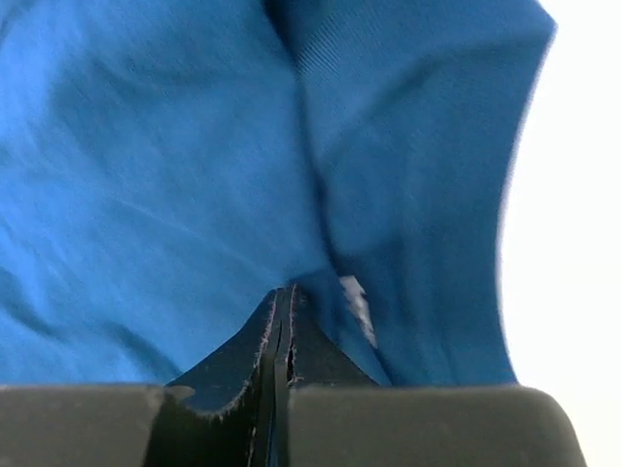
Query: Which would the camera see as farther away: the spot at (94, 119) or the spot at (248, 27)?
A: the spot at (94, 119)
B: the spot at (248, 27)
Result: A
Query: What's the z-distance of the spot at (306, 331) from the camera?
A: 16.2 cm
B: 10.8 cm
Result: B
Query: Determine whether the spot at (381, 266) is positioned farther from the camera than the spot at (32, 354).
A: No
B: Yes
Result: A
